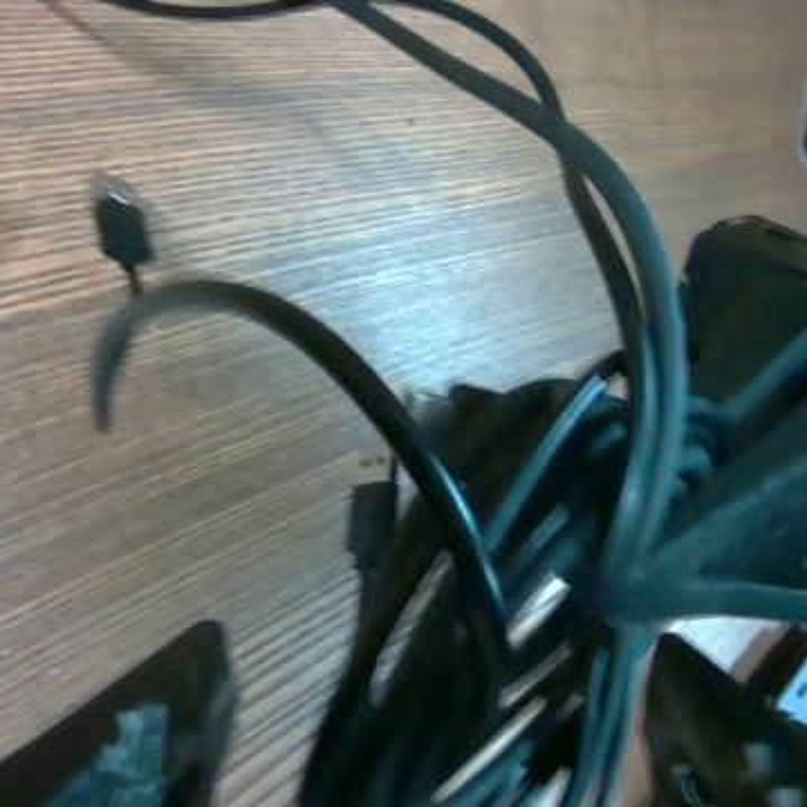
The TCP must translate sideways to align with the small plug seen at column 122, row 223, by 10.3 cm left.
Only counting the approach direction, the small plug seen at column 122, row 223 is forward of the fingertip plane by 15.9 cm.
In image space, the end effector points at the small plug seen at column 122, row 223 after moving up.
